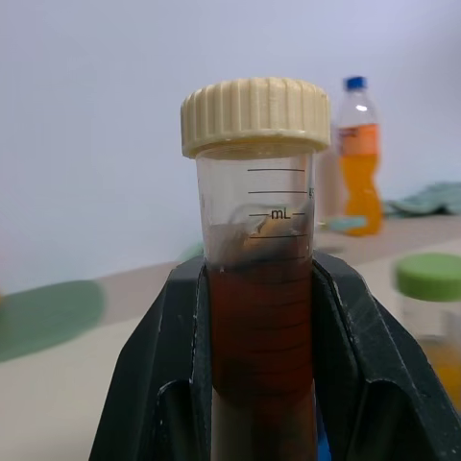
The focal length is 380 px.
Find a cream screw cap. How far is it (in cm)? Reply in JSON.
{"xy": [244, 109], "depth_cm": 7.1}
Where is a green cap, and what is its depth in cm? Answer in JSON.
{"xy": [441, 278], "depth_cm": 16.1}
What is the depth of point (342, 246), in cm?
58.1
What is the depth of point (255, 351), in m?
0.080
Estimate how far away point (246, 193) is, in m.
0.077
